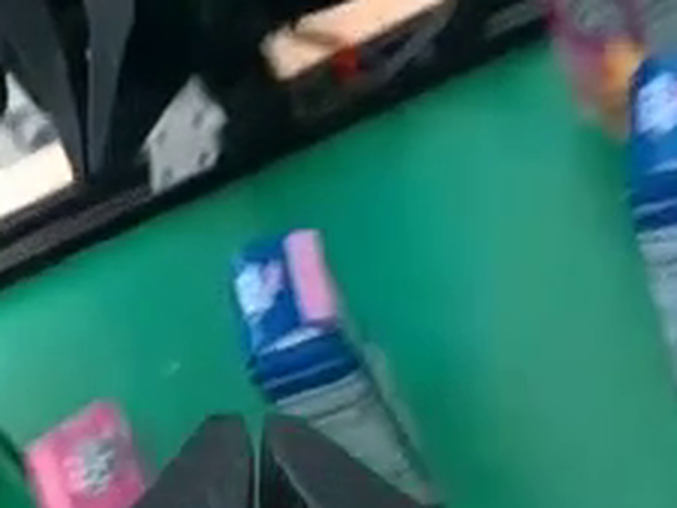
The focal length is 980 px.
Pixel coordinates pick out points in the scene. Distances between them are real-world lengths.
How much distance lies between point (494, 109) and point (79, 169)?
14.68 inches

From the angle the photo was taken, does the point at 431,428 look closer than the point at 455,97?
Yes

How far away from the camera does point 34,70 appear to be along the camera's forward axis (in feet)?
1.047

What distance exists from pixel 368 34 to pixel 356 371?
1.285 feet

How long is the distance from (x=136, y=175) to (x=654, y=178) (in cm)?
42.0

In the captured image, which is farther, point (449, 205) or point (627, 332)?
point (449, 205)

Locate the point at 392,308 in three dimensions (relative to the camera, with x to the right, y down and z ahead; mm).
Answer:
(26, 29, 537)

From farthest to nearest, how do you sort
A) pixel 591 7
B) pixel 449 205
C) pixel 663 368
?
pixel 449 205 → pixel 591 7 → pixel 663 368

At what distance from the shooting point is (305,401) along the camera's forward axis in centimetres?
37.9

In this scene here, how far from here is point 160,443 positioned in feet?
1.723

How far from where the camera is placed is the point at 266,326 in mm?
376

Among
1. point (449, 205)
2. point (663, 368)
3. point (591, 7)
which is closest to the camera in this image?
point (663, 368)

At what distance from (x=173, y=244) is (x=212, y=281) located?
0.056 m

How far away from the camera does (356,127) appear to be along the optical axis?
66.7 centimetres

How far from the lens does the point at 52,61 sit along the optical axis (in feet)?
1.040

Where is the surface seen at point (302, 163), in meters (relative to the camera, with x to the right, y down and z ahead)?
(-0.027, -0.060, 0.658)

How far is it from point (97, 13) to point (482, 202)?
0.996 feet

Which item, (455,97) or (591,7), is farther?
(455,97)

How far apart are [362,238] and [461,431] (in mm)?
157

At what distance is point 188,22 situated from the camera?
0.335 metres

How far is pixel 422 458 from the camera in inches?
17.99

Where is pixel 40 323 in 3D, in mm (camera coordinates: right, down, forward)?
(-203, 47, 641)

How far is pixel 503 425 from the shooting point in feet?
1.503
